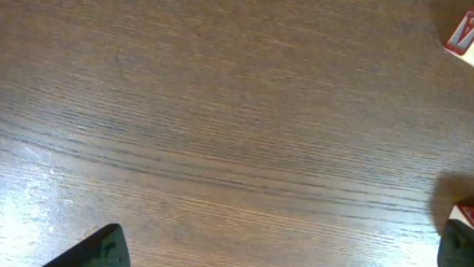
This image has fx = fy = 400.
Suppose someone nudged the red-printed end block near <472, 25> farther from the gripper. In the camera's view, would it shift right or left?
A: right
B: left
A

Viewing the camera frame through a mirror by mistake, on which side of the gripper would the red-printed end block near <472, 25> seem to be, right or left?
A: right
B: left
B

